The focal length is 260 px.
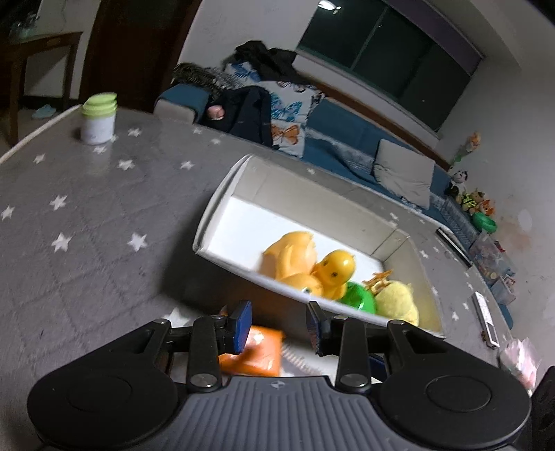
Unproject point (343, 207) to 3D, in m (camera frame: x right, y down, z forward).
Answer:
(0.092, -0.053, 0.362)

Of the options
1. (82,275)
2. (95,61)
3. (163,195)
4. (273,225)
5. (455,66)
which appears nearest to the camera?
(82,275)

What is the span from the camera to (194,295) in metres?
0.215

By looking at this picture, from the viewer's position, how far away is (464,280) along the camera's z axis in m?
0.550

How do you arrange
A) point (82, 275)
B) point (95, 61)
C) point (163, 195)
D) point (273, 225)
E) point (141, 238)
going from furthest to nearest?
1. point (95, 61)
2. point (273, 225)
3. point (163, 195)
4. point (141, 238)
5. point (82, 275)

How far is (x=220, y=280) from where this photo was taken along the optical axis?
0.193 metres

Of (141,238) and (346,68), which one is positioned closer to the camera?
(141,238)

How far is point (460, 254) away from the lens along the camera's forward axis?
0.652 metres

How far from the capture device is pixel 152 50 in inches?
56.75

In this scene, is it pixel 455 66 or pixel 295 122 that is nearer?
pixel 295 122

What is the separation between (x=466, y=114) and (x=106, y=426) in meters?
3.408

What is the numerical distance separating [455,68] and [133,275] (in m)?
3.554

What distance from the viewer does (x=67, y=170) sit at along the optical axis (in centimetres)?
26.3

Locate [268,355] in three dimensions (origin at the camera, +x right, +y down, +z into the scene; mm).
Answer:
(-9, 91, 200)

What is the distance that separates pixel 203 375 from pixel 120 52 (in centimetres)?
248.9

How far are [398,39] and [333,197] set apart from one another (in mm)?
2868

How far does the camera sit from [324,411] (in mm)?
49

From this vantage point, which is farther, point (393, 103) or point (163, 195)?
point (393, 103)

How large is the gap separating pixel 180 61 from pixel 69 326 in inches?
80.10

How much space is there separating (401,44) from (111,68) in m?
2.861

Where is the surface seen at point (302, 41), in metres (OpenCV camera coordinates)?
(0.224, -1.948, 1.888)

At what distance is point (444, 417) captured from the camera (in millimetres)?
40

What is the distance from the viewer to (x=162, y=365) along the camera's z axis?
70mm
